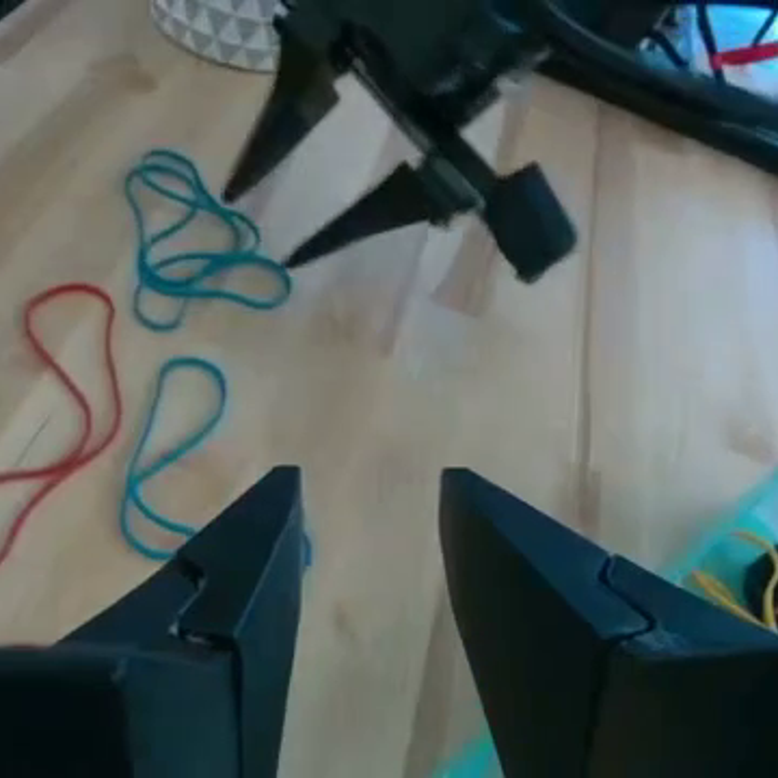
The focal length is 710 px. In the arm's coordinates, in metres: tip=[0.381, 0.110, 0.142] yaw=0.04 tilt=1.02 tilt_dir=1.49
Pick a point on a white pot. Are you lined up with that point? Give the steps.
White pot: at (234, 44)
Where the gripper would land if lowered straight down: (254, 720)
Error right in the image ≈ -0.040 m
Error up in the image ≈ 0.362 m
Image right, in the arm's axes = (cos(yaw), sin(yaw)) = (cos(0.04), sin(0.04)) = (0.999, 0.040)
Image up, in the arm's axes = (-sin(yaw), cos(yaw)) = (-0.040, 0.999)
Move = error right · image right + error up · image up = -0.040 · (0.999, 0.040) + 0.362 · (-0.040, 0.999) = (-0.054, 0.360) m
Target = tip + move = (0.381, 0.110) + (-0.054, 0.360) = (0.327, 0.470) m
Length of the move = √((-0.054)² + 0.360²) = 0.364 m
Lined up (within 0.02 m)? 0.364 ≥ 0.02, so no
